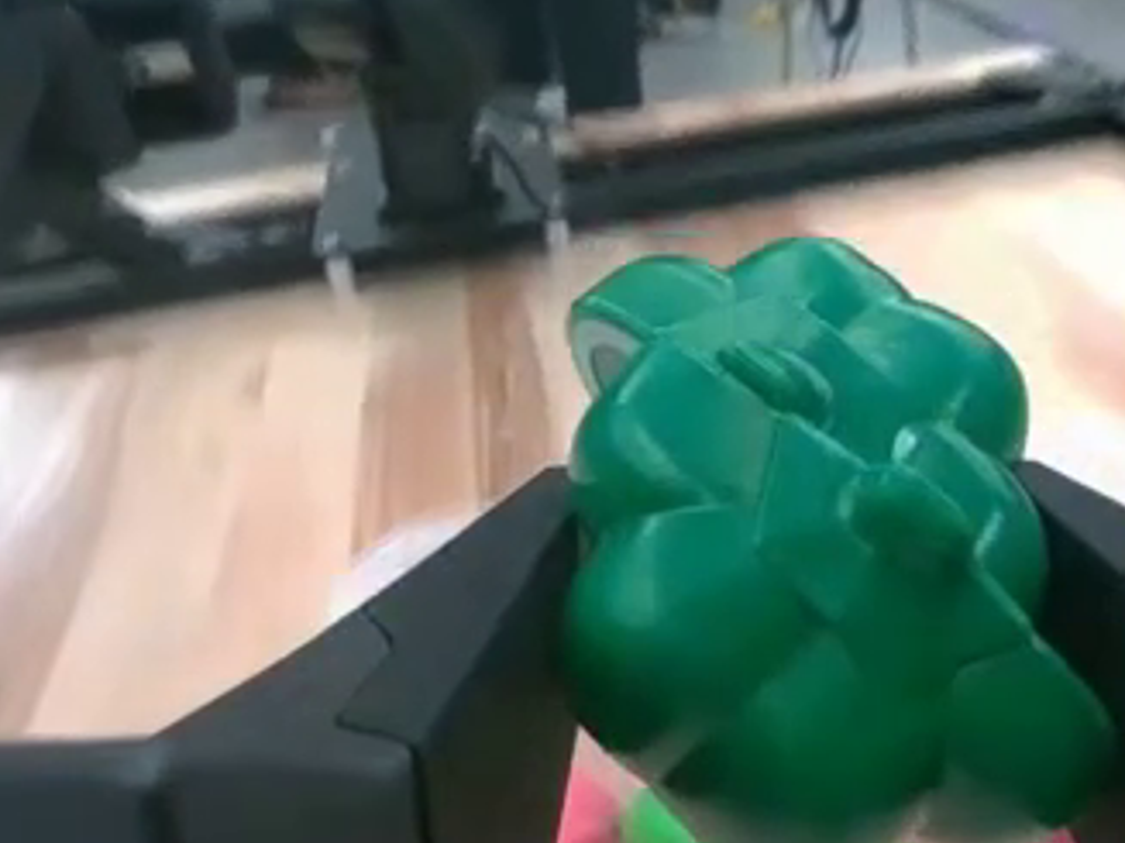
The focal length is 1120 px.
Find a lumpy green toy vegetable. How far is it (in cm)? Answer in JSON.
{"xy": [823, 683], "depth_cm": 7.9}
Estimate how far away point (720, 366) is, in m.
0.092
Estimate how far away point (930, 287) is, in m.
0.489
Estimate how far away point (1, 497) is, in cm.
41.8
